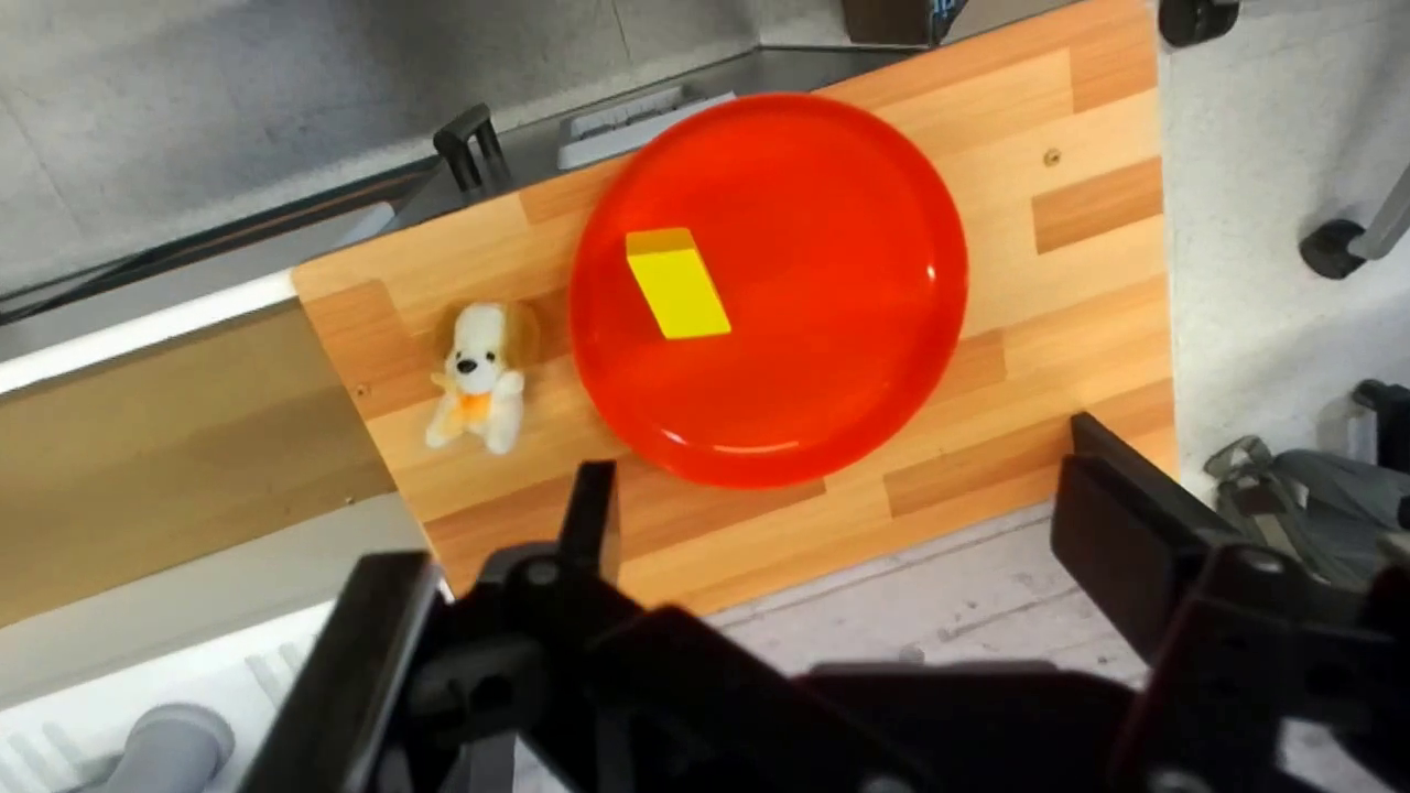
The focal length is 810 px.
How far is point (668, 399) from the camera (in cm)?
38.3
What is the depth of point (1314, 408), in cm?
120.7
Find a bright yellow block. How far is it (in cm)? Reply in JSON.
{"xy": [663, 254], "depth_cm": 30.7}
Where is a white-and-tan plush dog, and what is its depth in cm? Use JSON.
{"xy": [497, 328], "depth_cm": 34.5}
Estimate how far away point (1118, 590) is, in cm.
13.8
